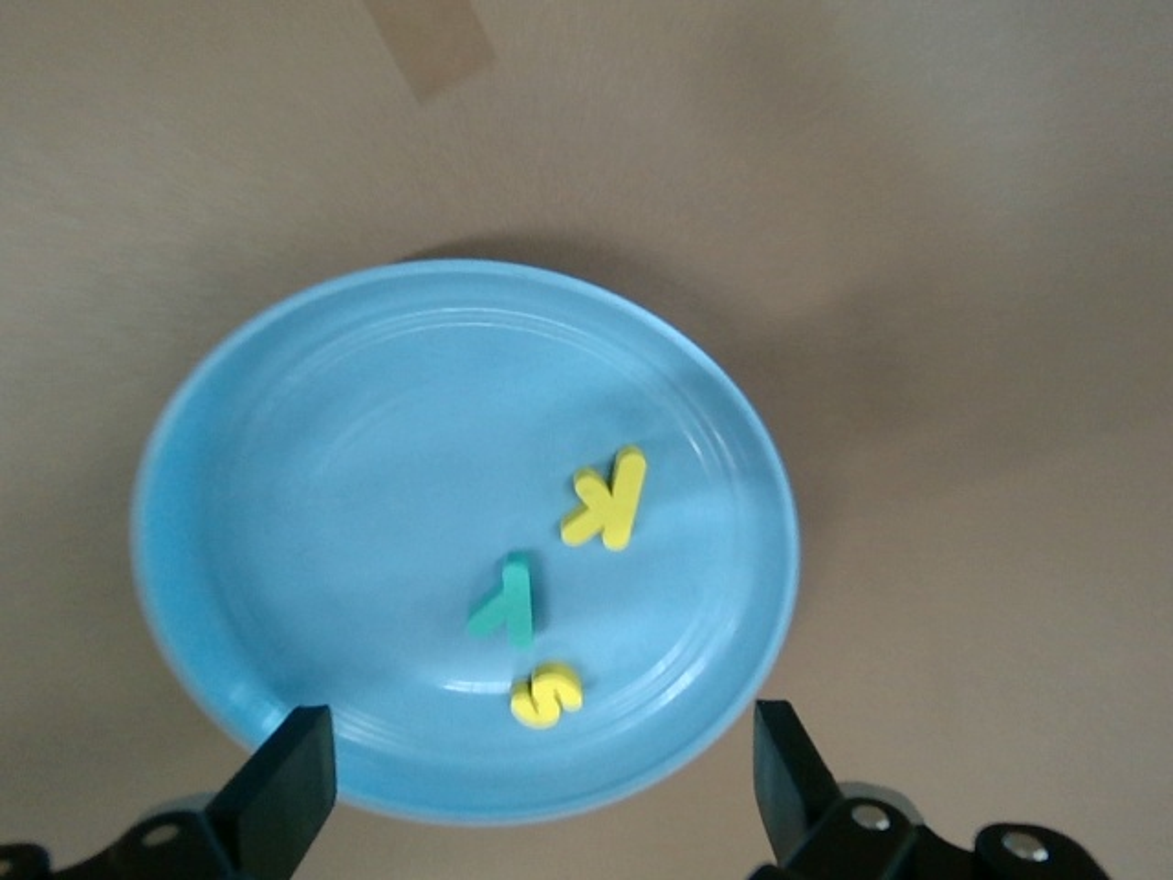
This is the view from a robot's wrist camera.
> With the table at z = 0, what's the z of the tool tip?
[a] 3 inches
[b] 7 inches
[a]
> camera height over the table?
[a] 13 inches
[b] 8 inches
[b]
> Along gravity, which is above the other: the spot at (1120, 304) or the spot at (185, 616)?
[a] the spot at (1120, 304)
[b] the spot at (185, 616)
[b]
